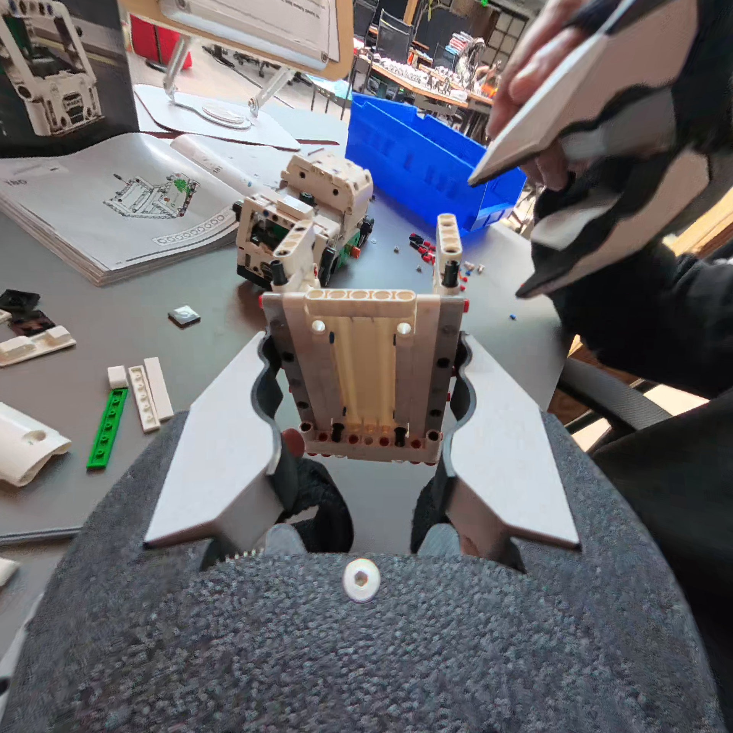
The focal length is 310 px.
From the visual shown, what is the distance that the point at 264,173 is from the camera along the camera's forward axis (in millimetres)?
419

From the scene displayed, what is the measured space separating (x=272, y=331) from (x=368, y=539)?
13.8cm

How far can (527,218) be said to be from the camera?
3.418m

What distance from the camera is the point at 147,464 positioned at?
0.241 feet

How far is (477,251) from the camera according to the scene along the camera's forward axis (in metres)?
0.525

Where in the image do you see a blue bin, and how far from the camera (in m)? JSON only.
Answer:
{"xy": [428, 170], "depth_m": 0.488}

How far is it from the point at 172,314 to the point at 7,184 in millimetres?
194

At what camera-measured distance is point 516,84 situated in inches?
5.76

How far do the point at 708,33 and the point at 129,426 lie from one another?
0.326m

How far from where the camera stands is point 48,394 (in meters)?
0.174

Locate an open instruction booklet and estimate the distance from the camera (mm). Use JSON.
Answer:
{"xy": [119, 206], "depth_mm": 287}

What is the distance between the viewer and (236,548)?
6.4cm

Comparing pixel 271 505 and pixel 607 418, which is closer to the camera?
pixel 271 505

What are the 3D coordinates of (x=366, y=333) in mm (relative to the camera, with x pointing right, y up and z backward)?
(0, 12, -115)

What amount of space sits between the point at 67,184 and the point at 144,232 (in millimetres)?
90

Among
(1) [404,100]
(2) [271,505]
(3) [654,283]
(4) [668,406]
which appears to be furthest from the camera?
(1) [404,100]

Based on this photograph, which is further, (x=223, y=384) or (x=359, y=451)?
(x=359, y=451)

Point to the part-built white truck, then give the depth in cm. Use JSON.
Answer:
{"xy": [309, 222], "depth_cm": 13.4}

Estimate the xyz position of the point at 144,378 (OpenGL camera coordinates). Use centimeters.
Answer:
(-14.1, -0.7, -19.5)

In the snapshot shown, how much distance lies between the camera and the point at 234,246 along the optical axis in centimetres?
31.5
